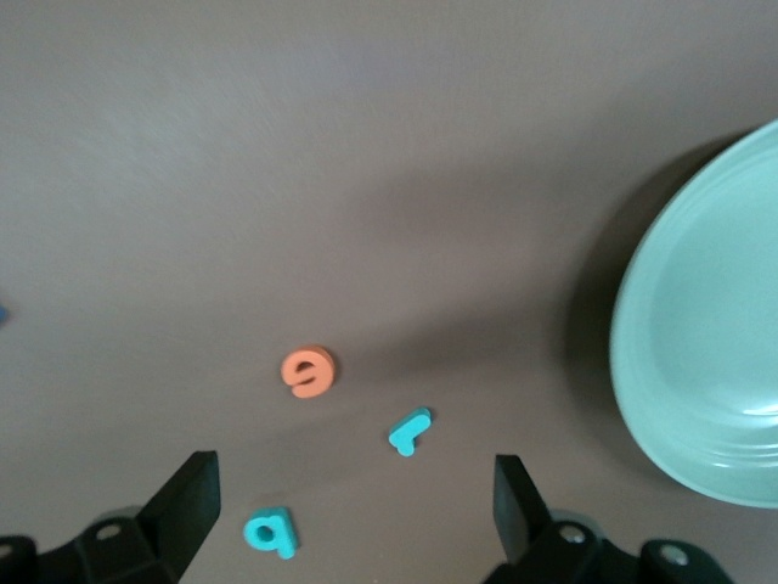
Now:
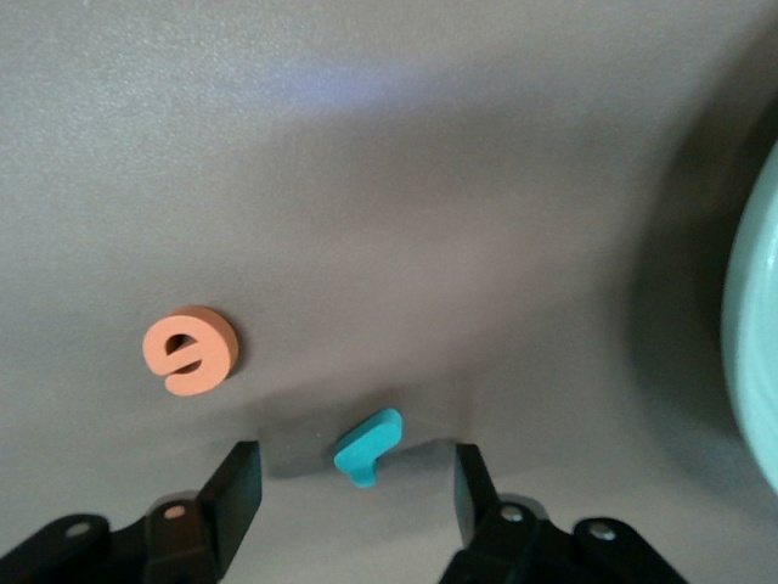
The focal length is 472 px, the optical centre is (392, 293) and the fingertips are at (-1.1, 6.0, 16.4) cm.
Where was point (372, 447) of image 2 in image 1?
[412, 430]
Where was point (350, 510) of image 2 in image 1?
[397, 471]
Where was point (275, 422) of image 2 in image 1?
[355, 414]
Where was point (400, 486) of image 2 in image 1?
[428, 455]
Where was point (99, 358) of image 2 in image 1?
[252, 375]
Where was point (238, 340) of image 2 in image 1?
[336, 365]
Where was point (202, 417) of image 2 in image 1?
[311, 411]
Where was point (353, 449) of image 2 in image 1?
[400, 432]
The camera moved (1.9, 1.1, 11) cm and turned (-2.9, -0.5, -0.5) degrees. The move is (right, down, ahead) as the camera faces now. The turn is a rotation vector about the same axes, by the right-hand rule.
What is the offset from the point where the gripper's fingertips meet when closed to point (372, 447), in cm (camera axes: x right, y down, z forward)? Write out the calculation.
Same point in image 1: (412, 430)
Lens distortion: small
Without the rotation = (412, 430) rotated by (2.9, 0.5, 0.5) degrees = (415, 405)
Disparity in x = 415 − 372 = 43 px
Pixels from centre = 415 − 392 = 23 px
Depth = (focal length × move right − pixels from centre × move ahead) / disparity = (472 × 1.9 − 23 × 11) / 43 = (896.8 − 253) / 43 = 643.8 / 43 = 15.0 cm
Right of the camera = (x − centre x) × depth / focal length = (372 − 392) × 15.0 / 472 = -0.6 cm
Down from the camera = (y − centre y) × depth / focal length = (447 − 293) × 15.0 / 472 = 4.9 cm
Offset = (right, down, depth) − fingertips = (-0.6, 4.9, 15.0) − (-1.1, 6.0, 16.4) = (0.5, -1.1, -1.4) cm
If I closed now, would that point be between the fingertips? maybe
